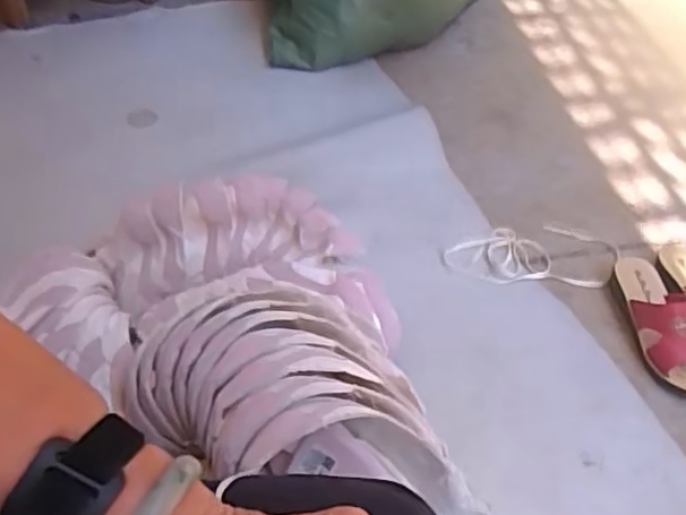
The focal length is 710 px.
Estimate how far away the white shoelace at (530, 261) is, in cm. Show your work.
Edges: (443, 251), (615, 262)
Physical size ~ 25.6 cm
Apparent size = sqrt((615 - 443)**2 + (262 - 251)**2) = 172 px
Depth = focal length * physical size / apparent size = 710 * 25.6 / 172 = 105.7 cm
